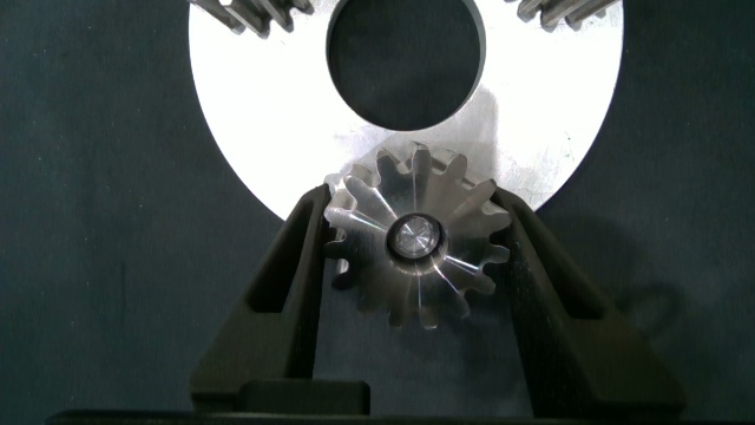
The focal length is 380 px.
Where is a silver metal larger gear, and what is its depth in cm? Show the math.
Pixel: (418, 217)
Edges: (411, 313), (422, 145)
Size in the image = sqrt((422 - 411)**2 + (313 - 145)**2) = 168 px
Real size ~ 4.5 cm
Distance from the camera = focal length * real size / size in the image = 380 * 4.5 / 168 = 10.2 cm
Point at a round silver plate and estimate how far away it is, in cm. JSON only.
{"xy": [291, 135], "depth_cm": 12.6}
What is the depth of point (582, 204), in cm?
13.9
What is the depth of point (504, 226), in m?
0.101
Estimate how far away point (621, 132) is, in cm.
13.4
